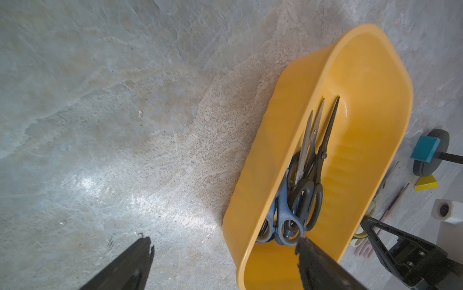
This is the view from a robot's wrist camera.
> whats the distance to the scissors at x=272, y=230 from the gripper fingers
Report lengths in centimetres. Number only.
11.6
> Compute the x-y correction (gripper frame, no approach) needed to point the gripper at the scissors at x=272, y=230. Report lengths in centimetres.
right by 5.6 / down by 7.5
